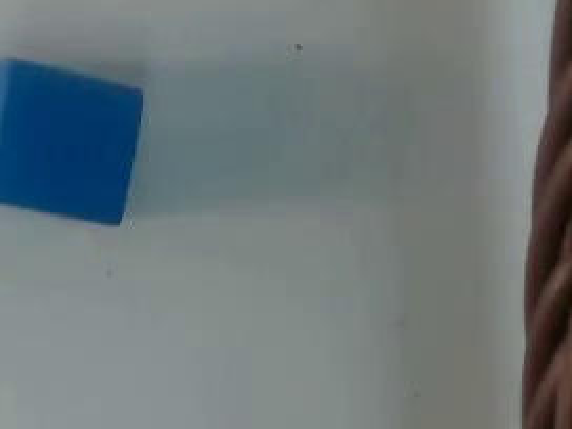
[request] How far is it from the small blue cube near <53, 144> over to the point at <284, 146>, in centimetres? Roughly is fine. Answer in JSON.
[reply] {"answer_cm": 7}
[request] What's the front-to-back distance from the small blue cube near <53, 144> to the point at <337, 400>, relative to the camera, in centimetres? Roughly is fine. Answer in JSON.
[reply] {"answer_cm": 6}
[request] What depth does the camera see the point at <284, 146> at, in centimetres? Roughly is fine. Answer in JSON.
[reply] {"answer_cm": 32}
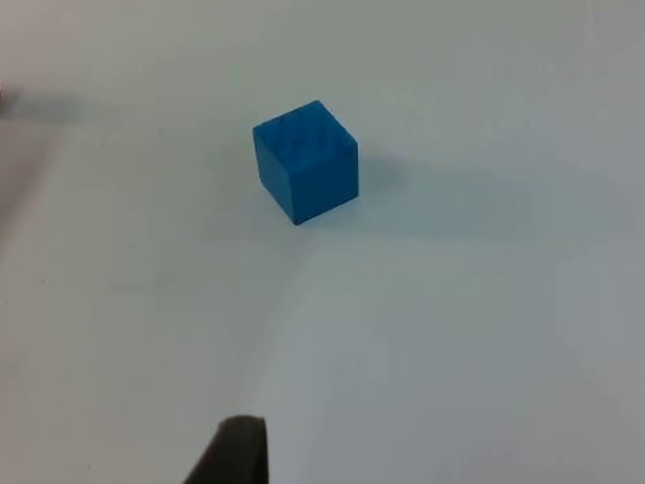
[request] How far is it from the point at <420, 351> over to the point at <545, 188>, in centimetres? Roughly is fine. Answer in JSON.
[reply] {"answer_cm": 15}
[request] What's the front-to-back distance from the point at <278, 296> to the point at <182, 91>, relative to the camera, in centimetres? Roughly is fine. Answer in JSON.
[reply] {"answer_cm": 13}
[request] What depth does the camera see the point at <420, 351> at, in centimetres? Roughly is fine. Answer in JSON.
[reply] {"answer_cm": 44}
